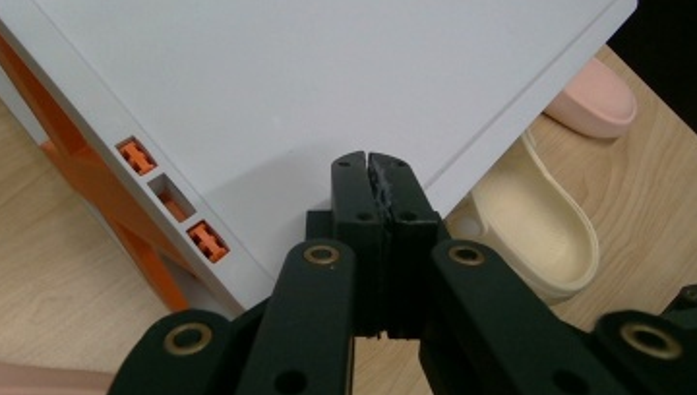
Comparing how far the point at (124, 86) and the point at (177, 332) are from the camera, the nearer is the point at (177, 332).
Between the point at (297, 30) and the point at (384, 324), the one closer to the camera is the point at (384, 324).
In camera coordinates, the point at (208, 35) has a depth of 12.1 centimeters.
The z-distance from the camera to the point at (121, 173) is 10.0 centimeters.
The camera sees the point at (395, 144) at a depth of 12.8 centimeters.
